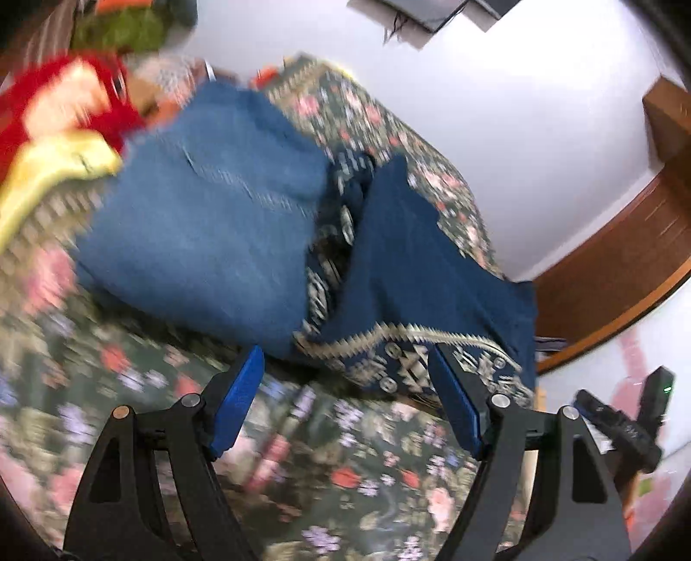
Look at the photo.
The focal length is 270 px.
Prompt: The point at <179, 274> or the point at <423, 288>, which one's closer? Use a full sentence.
Response: From the camera's viewpoint, the closer of the point at <423, 288> and the point at <179, 274> is the point at <179, 274>.

Prompt: I'd like the distance from the camera to the point at <448, 89>. Use inches. Use a full sentence.
Response: The distance from the camera to the point at <448, 89> comes out to 39.3 in.

Prompt: How far does the camera sit from the point at <306, 325>, in inches? Use a full sentence.
Response: The point at <306, 325> has a depth from the camera of 7.1 in.

Prompt: Please compute the straight-line distance between the point at <503, 374> and the point at <499, 270>. Use inches. Use a full sentence.
Response: Going straight from the point at <503, 374> to the point at <499, 270> covers 18.0 in.

Prompt: Tell me which of the point at <503, 374> and the point at <554, 340> is more distant from the lens. Use a full sentence.
Response: Of the point at <503, 374> and the point at <554, 340>, the one farther from the camera is the point at <554, 340>.

